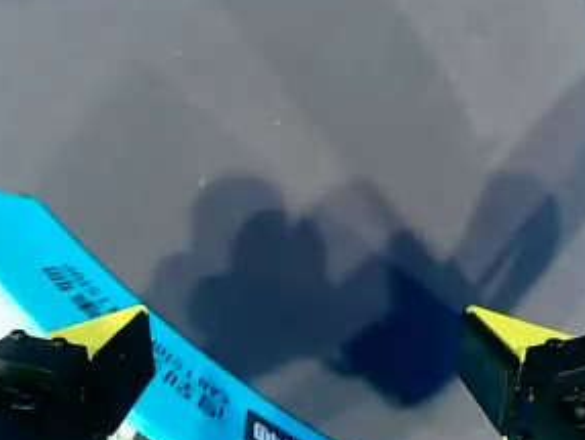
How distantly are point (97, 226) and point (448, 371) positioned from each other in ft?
1.006

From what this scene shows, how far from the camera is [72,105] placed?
12.57 inches

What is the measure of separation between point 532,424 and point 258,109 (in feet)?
0.973

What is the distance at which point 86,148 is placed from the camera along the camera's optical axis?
0.319 m

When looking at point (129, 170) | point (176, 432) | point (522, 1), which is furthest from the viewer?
point (522, 1)

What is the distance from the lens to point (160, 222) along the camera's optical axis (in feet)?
1.054

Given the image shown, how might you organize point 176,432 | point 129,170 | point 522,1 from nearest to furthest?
point 176,432
point 129,170
point 522,1

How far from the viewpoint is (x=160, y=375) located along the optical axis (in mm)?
233

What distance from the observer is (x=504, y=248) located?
13.31 inches

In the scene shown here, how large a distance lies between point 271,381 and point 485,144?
26.3 cm

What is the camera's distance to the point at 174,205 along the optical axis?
1.058ft

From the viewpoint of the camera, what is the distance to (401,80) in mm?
338

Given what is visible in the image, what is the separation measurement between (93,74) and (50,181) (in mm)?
96

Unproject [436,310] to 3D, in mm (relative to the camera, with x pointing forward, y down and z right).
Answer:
(332, 76, 115)

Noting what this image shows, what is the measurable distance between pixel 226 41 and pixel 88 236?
0.193 m

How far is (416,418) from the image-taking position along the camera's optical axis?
1.076 ft

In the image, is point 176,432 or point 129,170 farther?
point 129,170

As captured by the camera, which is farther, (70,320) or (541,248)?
(541,248)

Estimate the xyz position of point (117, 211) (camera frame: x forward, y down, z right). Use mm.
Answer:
(319, -3, -136)

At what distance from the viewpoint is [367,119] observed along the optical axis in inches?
13.17

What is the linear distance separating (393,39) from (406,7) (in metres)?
0.037

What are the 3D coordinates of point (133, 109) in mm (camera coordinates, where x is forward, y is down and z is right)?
(323, -85, -128)

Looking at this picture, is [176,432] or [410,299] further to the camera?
[410,299]
